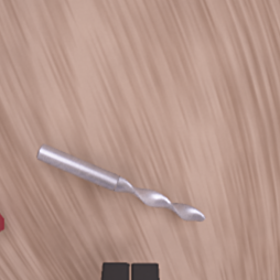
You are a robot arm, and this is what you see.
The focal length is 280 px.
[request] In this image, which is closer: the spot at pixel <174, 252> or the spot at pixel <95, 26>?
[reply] the spot at pixel <95, 26>
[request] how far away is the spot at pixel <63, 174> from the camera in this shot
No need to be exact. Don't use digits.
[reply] seventeen centimetres
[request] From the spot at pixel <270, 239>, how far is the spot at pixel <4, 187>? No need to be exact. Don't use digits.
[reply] twenty-one centimetres
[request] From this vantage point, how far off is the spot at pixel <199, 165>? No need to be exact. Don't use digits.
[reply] eighteen centimetres
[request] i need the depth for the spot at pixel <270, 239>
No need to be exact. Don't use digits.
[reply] twenty centimetres
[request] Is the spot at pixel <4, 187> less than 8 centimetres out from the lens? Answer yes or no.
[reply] no
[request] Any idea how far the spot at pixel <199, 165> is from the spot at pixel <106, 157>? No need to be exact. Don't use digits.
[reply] six centimetres
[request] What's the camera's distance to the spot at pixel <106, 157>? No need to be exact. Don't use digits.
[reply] seventeen centimetres
